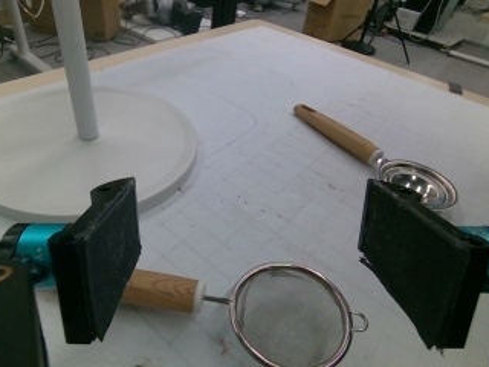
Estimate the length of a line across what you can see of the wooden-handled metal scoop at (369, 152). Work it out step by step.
Real size ~ 19.9 cm
Opposite edges: (294, 108), (456, 203)
Size in the image = sqrt((456 - 294)**2 + (203 - 108)**2) = 188 px
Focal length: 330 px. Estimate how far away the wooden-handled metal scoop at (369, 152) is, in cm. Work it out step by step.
Distance from the camera = focal length * real size / size in the image = 330 * 19.9 / 188 = 34.9 cm
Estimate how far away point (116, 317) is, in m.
0.20
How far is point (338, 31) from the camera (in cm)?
263.5
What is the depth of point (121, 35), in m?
2.25
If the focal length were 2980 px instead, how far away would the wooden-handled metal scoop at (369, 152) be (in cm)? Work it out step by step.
Distance from the camera = focal length * real size / size in the image = 2980 * 19.9 / 188 = 315.4 cm
